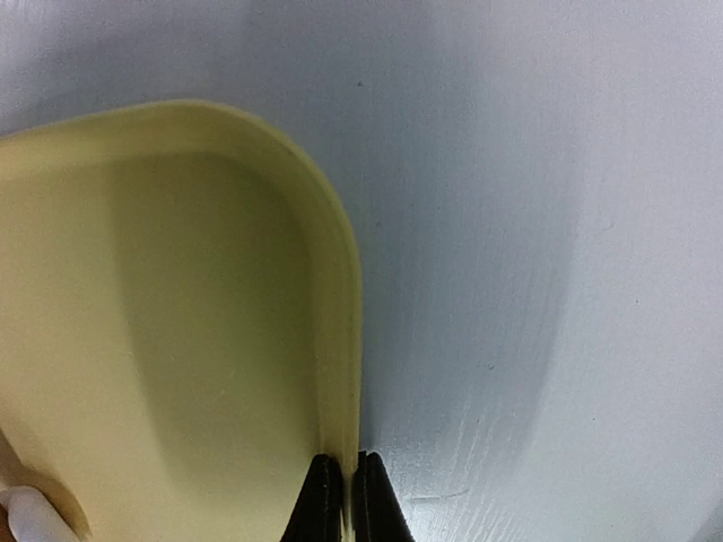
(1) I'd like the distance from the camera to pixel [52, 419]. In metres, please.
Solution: 0.094 m
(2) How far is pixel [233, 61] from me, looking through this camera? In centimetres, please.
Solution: 6.9 cm
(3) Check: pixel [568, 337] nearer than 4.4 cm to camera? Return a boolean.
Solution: false
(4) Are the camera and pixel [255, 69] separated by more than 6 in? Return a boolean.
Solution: false
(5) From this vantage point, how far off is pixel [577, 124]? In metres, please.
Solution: 0.074 m
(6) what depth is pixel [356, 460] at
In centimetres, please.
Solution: 9.1 cm
